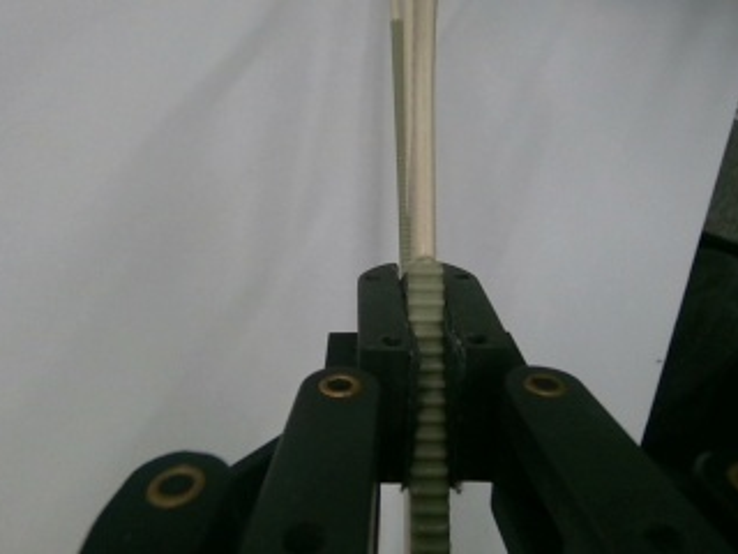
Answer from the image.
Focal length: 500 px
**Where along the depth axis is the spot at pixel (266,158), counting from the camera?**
216 millimetres

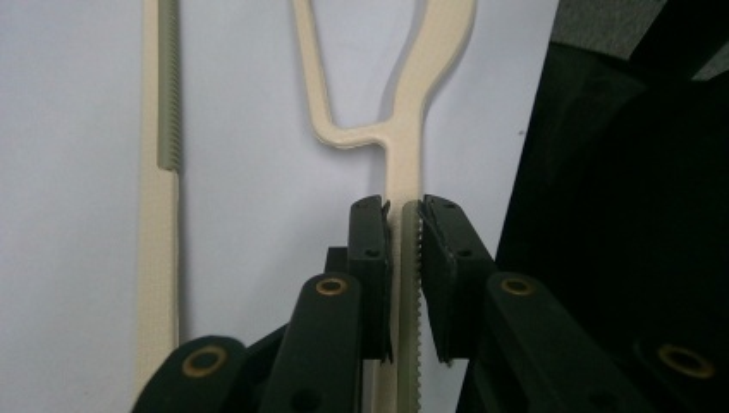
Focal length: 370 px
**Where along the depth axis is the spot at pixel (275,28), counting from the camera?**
142 millimetres

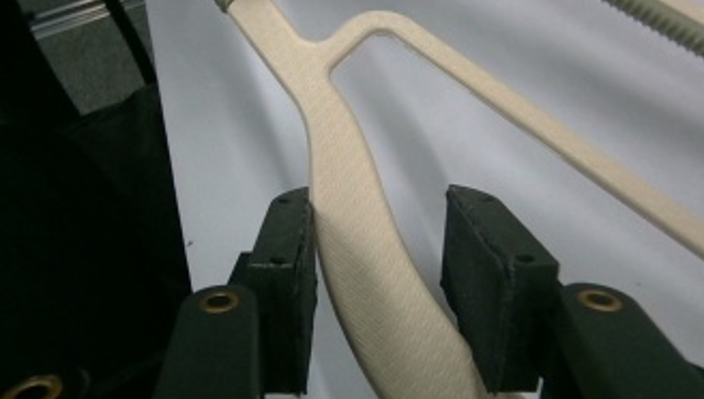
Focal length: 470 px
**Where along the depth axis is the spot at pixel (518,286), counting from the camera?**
66 millimetres

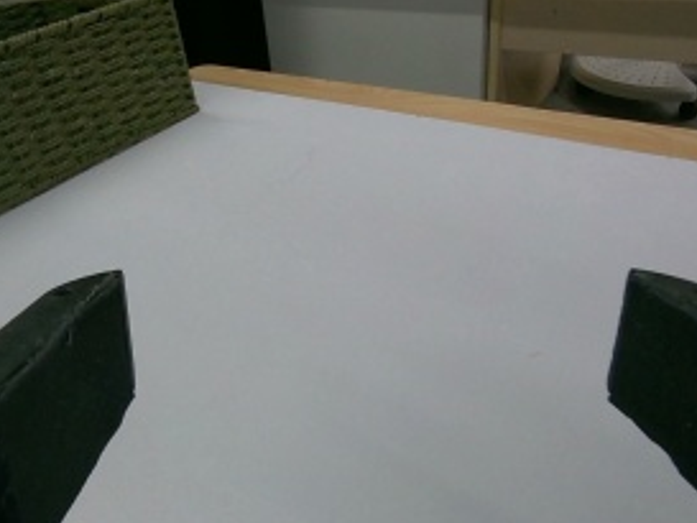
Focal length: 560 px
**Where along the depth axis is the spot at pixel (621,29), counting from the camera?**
1305 millimetres

